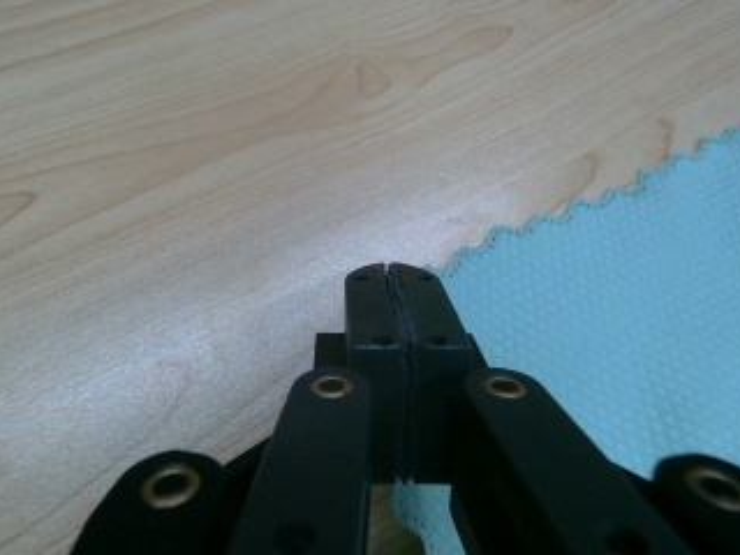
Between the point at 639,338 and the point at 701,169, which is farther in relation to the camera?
the point at 701,169

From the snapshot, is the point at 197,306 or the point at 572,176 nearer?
the point at 197,306

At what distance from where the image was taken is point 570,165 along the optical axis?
15.8 centimetres

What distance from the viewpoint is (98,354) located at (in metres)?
0.11

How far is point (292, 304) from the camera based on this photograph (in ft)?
0.41

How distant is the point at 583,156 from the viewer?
160 millimetres

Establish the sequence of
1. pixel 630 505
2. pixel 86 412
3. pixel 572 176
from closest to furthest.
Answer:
pixel 630 505, pixel 86 412, pixel 572 176

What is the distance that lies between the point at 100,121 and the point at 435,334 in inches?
4.74

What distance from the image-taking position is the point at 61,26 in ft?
0.51

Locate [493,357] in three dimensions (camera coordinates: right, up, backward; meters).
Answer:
(0.031, -0.020, -0.127)

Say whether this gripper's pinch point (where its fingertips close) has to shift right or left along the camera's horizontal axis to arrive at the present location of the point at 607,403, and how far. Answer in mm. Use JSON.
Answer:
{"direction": "right", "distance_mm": 56}

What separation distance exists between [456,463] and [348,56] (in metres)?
0.14

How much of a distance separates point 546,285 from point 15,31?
180mm

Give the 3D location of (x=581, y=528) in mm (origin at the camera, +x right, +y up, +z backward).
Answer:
(20, -24, -49)

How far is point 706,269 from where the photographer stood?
0.15 meters

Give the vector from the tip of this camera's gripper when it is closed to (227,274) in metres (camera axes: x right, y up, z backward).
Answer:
(-0.039, 0.008, -0.014)

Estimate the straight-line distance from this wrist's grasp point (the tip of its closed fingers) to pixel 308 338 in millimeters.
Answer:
21

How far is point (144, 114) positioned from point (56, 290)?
59 millimetres

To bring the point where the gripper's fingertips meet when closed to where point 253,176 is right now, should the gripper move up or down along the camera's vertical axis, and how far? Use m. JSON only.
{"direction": "up", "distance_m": 0.036}

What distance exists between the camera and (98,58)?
0.15 metres

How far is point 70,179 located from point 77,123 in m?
0.02

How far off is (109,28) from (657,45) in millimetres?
191

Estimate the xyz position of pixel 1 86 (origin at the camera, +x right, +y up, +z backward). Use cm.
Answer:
(-11.0, 5.7, -14.2)

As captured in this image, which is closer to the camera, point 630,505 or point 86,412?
point 630,505

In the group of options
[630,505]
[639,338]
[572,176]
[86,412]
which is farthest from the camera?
[572,176]

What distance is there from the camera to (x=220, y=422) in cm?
11.2

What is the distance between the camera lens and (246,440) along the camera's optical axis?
0.11 meters
